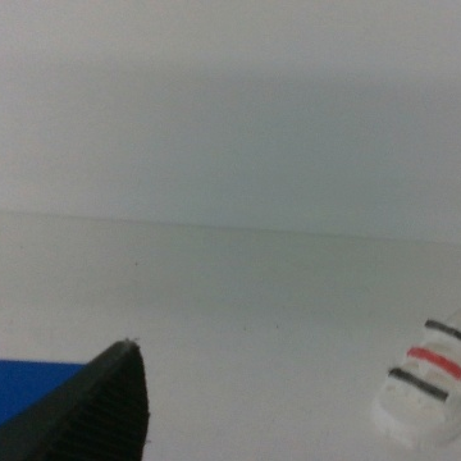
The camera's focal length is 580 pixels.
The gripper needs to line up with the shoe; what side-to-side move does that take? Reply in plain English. Compared with the fingertips, the shoe sits off to the side by 0.087 metres right.
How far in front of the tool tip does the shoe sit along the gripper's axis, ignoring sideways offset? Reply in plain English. Along the tool axis, the shoe sits beyond the tool tip by 0.230 metres.
